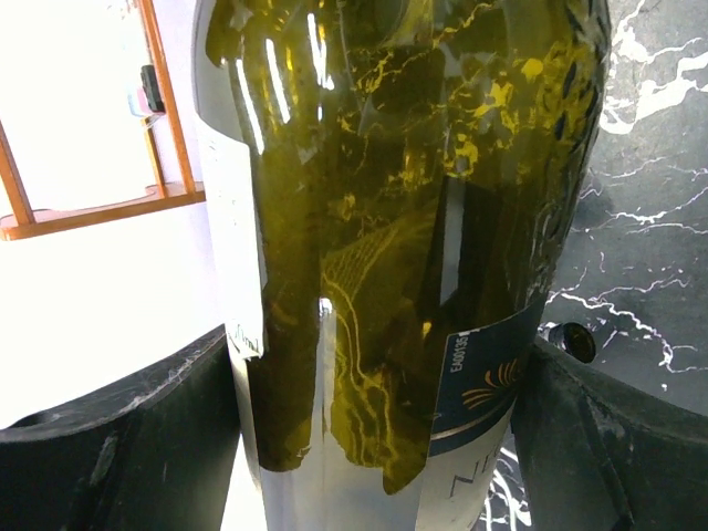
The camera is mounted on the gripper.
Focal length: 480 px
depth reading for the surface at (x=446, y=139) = 66 millimeters
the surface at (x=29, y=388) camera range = 573 millimeters
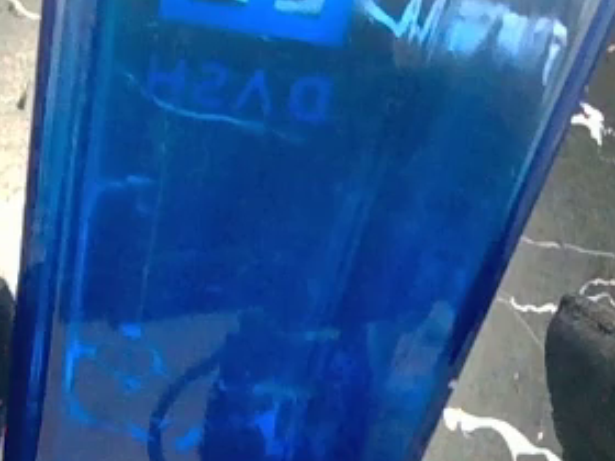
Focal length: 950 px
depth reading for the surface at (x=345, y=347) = 118 millimeters
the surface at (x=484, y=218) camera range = 110 millimeters
